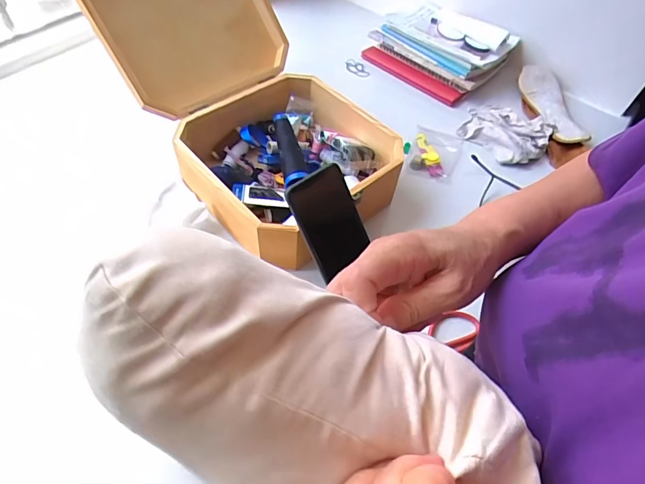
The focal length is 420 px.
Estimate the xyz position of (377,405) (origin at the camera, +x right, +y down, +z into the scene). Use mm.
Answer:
(23, 69, 174)

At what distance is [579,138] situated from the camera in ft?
2.31

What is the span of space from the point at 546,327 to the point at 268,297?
0.520 feet

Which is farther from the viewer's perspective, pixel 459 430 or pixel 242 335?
pixel 459 430

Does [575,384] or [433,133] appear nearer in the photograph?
[575,384]

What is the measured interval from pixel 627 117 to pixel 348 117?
0.56 metres

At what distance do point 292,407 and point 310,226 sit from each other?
48.8 cm

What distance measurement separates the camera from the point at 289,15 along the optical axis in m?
1.15

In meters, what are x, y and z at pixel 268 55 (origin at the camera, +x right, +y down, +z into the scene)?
(-0.086, -0.293, 0.654)

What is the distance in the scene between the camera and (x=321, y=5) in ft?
3.47

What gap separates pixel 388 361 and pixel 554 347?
99 millimetres

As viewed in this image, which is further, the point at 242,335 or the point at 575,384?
the point at 575,384

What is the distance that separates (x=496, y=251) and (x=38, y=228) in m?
0.60

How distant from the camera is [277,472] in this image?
16.0 centimetres

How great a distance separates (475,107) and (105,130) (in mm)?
626

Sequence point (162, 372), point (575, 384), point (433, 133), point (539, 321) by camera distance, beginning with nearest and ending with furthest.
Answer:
1. point (162, 372)
2. point (575, 384)
3. point (539, 321)
4. point (433, 133)

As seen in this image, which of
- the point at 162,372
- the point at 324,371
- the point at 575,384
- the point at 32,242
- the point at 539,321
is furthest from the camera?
the point at 32,242

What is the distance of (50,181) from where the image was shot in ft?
1.88

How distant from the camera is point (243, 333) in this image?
0.15 meters

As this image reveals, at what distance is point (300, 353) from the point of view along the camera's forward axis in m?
0.17

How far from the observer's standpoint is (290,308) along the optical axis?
17.0cm

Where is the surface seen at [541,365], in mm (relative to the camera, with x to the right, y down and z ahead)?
(119, 67, 225)

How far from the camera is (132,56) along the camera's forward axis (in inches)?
25.02
